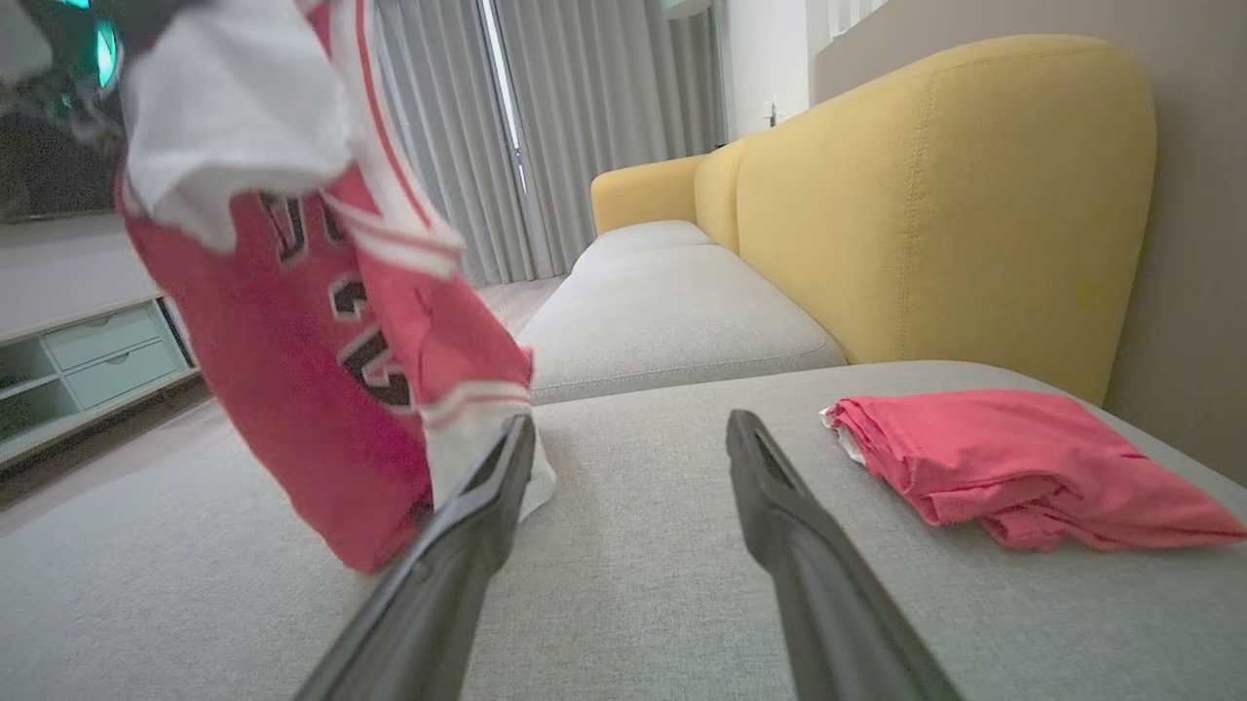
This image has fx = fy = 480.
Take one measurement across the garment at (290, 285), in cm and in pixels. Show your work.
True size ≈ 12.9 cm
Edge pixels: (189, 331), (442, 219)
Size in the image = √((442 - 189)² + (331 - 219)²) = 277 px
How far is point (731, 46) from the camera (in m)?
2.74
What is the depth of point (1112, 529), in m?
0.23
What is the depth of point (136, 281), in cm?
212.9
